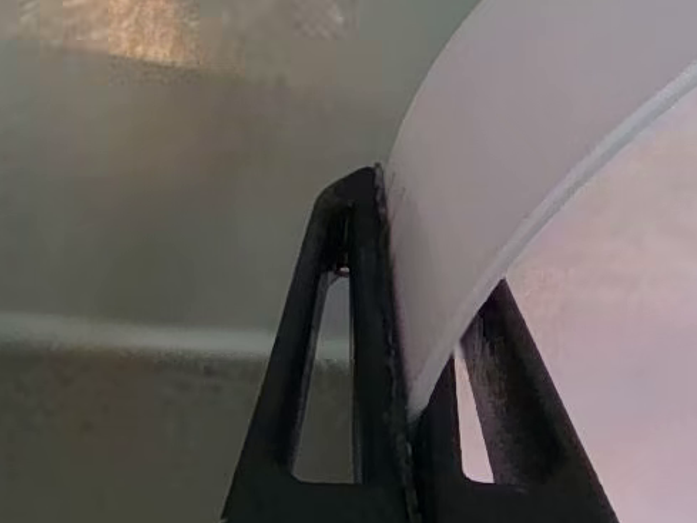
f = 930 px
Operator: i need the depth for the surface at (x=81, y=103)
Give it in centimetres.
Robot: Estimated at 31.6 centimetres.
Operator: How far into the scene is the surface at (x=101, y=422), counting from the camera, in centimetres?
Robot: 32.3 centimetres.
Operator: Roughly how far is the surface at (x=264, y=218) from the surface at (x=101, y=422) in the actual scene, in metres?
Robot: My estimate is 0.100 metres.
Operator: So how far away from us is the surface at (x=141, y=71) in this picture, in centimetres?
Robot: Around 31.8 centimetres.
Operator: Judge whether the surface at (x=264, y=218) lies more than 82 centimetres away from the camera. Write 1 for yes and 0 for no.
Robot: 0
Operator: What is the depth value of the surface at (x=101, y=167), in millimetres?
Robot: 329 millimetres, roughly.
